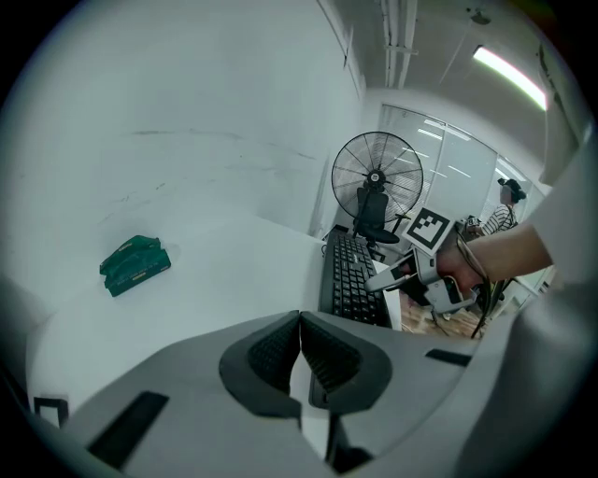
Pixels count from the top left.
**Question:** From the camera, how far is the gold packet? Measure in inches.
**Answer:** not in this picture

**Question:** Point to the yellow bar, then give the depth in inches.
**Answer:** yellow bar not visible

**Question:** What's the depth to point 305,269? Measure in inches.
**Answer:** around 14.6 inches

**Question:** Find the keyboard and give the pixel.
**Answer:** 353,279

